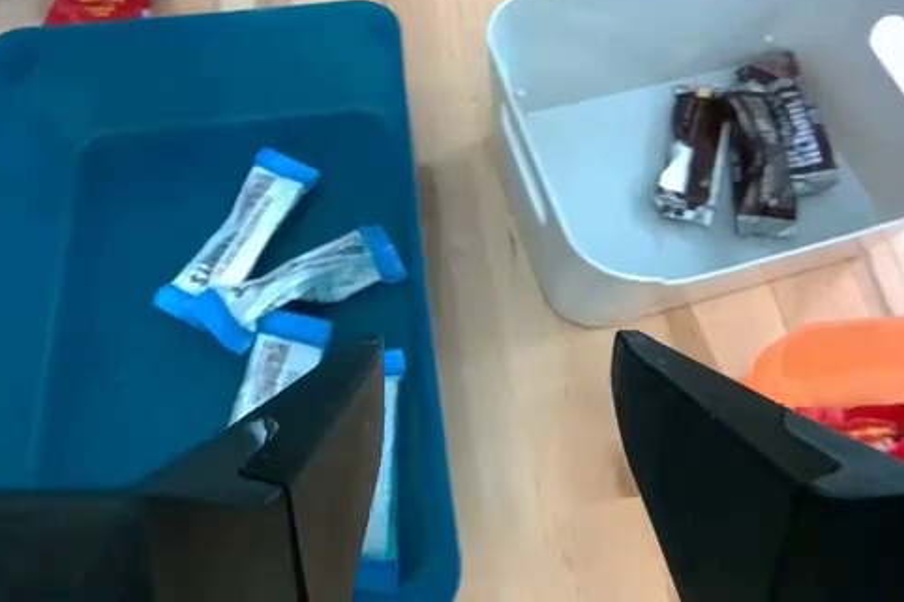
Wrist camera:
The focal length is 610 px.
If the blue tray near (60, 387) were shoved to the right across the picture, would it head toward the middle or the edge? Answer in JSON.
Answer:
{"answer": "the middle"}
Which image half, right or left, should the arm drop a lid in so it shares a side with the part of the blue tray near (60, 387)? Answer in JSON.
Answer:
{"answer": "left"}
